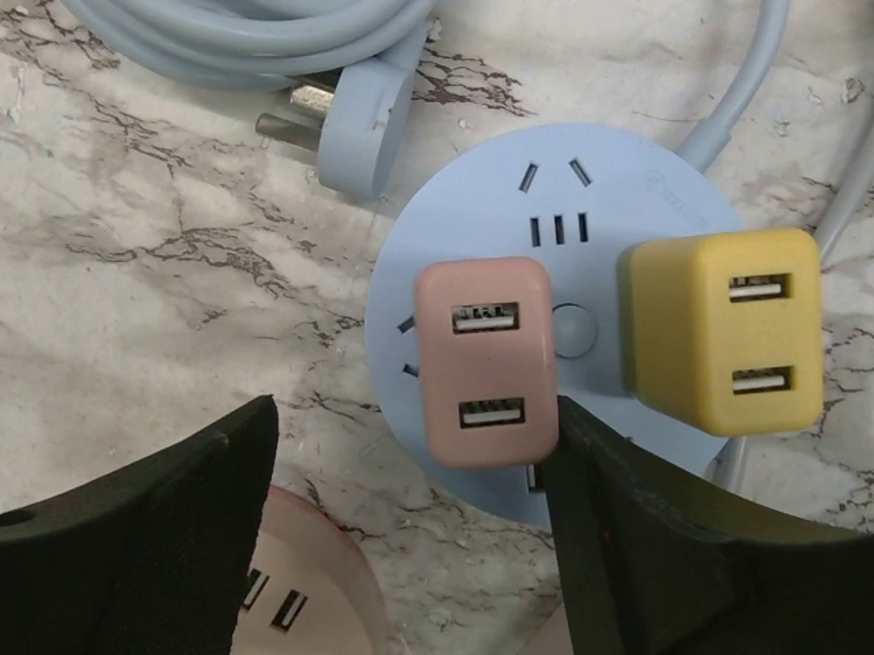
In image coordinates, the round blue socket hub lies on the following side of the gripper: right.
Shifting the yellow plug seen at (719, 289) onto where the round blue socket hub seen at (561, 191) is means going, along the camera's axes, 2.1 centimetres to the left, 2.9 centimetres up and 4.1 centimetres forward.
